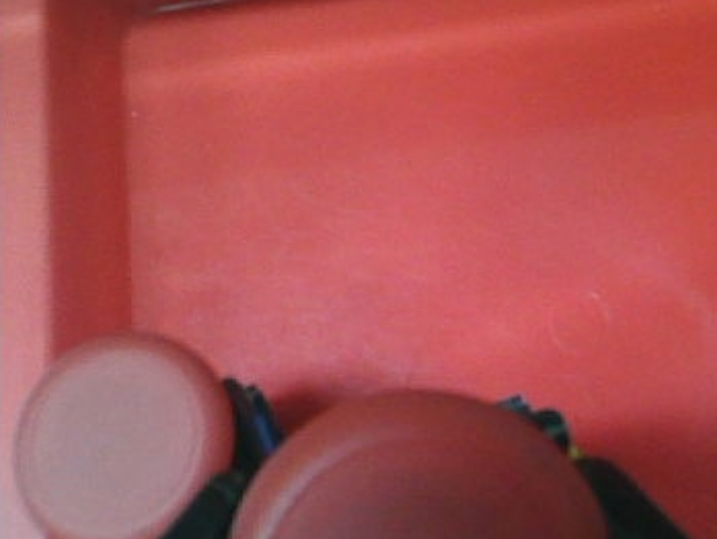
i need the depth for the spot at pixel (x=387, y=13) Answer: about 280 millimeters
Is the spot at pixel (x=58, y=73) out past 110 millimeters from the camera? Answer: yes
Tell me the distance between the spot at pixel (x=247, y=151) and the spot at pixel (x=411, y=138). Answer: about 44 millimeters
Along the viewing direction, how far away is the spot at pixel (x=247, y=151)? Answer: about 271 millimeters
